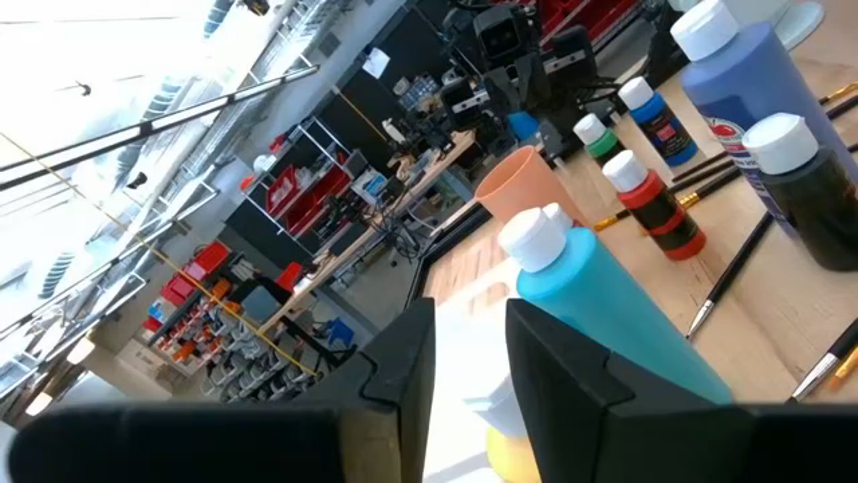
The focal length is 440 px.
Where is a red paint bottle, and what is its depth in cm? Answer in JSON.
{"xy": [653, 207], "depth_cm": 33.7}
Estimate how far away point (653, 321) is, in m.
0.219
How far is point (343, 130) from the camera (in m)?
4.970
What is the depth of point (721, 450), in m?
0.037
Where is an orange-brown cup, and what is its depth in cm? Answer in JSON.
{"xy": [519, 187], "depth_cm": 42.1}
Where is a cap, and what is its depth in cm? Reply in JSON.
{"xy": [779, 140], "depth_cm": 22.1}
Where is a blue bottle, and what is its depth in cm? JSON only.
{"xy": [743, 81], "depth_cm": 23.8}
